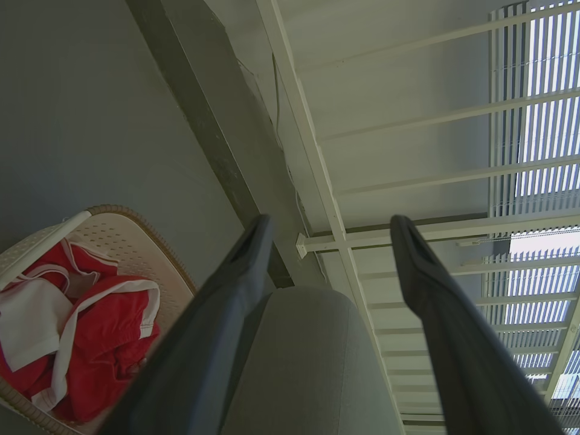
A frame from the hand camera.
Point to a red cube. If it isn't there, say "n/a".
n/a
What's the camera depth reading for the slatted blinds seen at (x=568, y=121)? Round it. Answer in a sentence. If it isn't there, say "n/a".
The distance between the lens and the slatted blinds seen at (x=568, y=121) is 70 centimetres.
